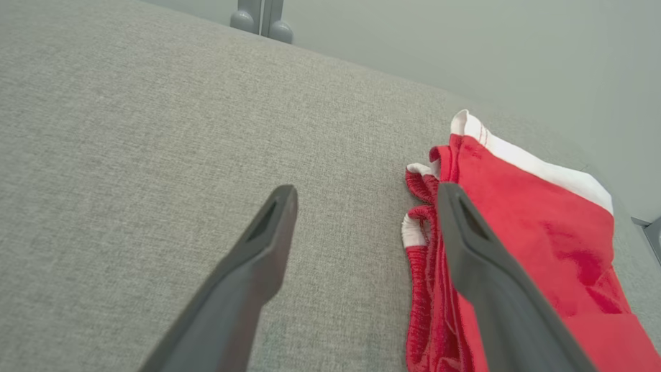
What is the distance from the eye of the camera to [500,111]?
36.3 cm

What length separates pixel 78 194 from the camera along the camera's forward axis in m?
0.184

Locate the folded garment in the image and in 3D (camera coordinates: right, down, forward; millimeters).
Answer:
(541,239), at (116, 29, 188)

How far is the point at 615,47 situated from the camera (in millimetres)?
547

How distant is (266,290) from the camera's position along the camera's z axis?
0.279ft

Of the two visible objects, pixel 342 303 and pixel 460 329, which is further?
pixel 342 303

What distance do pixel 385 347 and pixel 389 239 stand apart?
61 millimetres

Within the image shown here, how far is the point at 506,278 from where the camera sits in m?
0.074

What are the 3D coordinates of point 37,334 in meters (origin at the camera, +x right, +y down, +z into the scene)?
(-0.116, 0.059, 0.147)

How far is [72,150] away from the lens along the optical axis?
0.198 metres

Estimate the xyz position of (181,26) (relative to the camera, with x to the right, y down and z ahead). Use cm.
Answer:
(-13.0, -13.9, 31.0)

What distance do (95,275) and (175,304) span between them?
1.46 inches

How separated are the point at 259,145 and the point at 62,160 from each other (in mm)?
105

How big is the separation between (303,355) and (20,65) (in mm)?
248

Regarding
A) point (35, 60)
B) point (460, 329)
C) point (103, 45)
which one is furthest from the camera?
point (103, 45)

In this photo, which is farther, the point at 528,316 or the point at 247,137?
the point at 247,137

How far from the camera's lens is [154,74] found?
0.254 metres

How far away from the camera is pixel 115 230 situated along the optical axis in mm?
179
